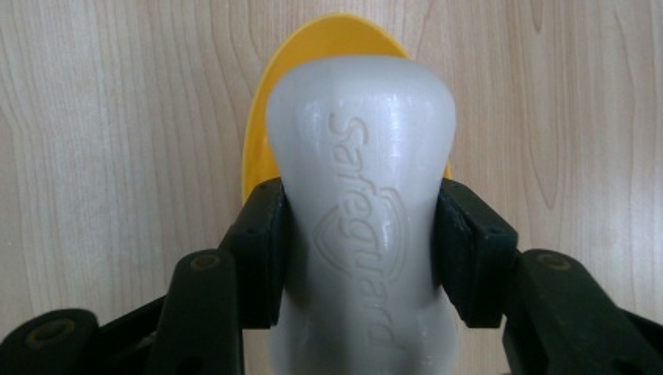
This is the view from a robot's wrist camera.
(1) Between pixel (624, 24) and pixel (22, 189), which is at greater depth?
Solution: pixel (624, 24)
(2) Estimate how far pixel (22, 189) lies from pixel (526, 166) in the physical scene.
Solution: approx. 259 mm
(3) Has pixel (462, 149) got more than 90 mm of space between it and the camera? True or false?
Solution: true
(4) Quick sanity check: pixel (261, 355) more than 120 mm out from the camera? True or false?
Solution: true
